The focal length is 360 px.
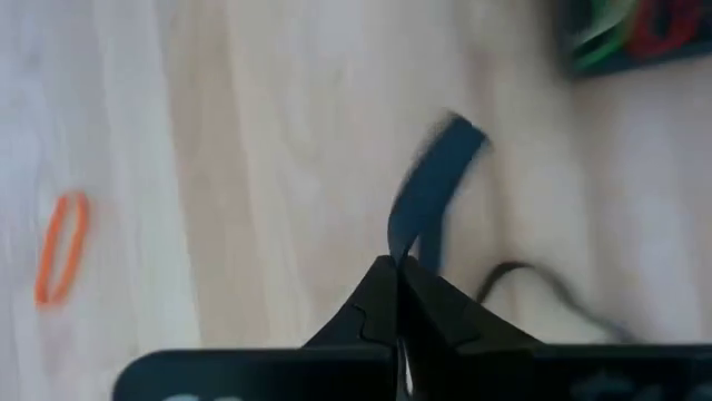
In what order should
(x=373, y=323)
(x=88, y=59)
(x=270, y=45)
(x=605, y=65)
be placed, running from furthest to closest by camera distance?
(x=88, y=59) > (x=270, y=45) > (x=605, y=65) > (x=373, y=323)

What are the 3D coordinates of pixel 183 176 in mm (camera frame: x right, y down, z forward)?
(-112, -18, 229)

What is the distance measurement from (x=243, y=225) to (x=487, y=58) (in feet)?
0.566

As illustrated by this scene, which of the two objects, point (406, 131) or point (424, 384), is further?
point (406, 131)

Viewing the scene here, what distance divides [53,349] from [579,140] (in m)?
0.354

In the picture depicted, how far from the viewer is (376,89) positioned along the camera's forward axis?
210 millimetres

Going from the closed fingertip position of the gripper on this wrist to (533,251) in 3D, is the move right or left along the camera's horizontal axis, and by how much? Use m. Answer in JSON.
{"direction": "right", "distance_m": 0.084}

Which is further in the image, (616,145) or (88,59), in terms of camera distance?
(88,59)

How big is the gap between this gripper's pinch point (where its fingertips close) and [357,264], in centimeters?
10.1

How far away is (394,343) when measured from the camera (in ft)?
0.199

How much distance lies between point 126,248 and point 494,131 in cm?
24.0

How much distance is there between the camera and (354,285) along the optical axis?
0.209 meters

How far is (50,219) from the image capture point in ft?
0.803

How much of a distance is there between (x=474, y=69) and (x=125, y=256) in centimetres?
24.6

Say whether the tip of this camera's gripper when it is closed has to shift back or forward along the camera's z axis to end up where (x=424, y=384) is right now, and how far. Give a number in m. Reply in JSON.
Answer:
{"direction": "back", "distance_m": 0.033}

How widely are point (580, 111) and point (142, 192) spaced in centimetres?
26.6

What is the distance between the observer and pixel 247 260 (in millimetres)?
220

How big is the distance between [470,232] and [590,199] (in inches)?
2.54

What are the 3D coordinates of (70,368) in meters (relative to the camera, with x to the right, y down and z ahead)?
(-0.193, 0.109, 0.239)

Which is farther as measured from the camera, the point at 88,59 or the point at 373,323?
the point at 88,59

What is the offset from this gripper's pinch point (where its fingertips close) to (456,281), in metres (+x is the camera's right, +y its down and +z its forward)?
(0.044, 0.023, 0.090)

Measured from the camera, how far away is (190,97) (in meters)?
0.229

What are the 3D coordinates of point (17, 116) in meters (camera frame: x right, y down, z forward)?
(-0.240, -0.062, 0.251)

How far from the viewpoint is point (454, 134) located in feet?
0.660

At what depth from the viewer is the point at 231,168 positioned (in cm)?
22.3

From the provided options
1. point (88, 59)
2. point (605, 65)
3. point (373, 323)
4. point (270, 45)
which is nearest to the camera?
point (373, 323)

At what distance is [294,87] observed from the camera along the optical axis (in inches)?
8.59
